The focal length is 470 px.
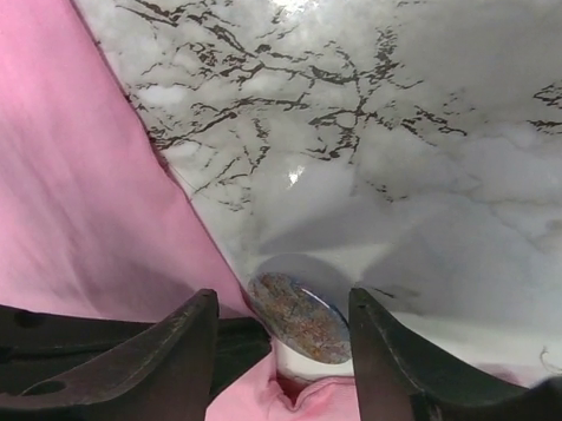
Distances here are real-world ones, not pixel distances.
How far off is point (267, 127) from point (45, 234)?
0.144 meters

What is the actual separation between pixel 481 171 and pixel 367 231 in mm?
37

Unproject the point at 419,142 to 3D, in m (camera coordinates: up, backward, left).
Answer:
(0.016, -0.110, -0.033)

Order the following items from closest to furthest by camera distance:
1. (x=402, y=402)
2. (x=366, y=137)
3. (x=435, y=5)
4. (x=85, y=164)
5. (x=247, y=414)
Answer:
(x=402, y=402)
(x=435, y=5)
(x=366, y=137)
(x=85, y=164)
(x=247, y=414)

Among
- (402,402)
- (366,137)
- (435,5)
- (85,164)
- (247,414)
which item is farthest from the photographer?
(247,414)

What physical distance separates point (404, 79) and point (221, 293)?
0.108 meters

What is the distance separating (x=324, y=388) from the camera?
179 mm

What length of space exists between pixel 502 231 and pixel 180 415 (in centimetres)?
8.7

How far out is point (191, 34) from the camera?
0.125m

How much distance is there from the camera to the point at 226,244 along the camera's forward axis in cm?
16.5

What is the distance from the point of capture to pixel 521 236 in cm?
11.0

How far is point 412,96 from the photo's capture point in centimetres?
10.6

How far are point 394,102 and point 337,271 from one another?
0.060m

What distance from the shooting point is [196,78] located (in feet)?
0.434

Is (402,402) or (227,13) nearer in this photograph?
(402,402)

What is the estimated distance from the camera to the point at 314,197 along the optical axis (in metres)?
0.135

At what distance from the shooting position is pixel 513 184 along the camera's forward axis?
0.344 ft

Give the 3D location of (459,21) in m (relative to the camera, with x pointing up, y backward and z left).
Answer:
(0.038, -0.093, -0.036)

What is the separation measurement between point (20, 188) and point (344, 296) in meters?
0.151

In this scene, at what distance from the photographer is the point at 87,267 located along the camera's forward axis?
218 mm

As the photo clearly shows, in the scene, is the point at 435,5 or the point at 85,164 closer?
the point at 435,5

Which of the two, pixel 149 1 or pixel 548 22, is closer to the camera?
pixel 548 22

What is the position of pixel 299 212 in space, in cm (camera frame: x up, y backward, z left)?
(-0.1, -14.1, -0.6)
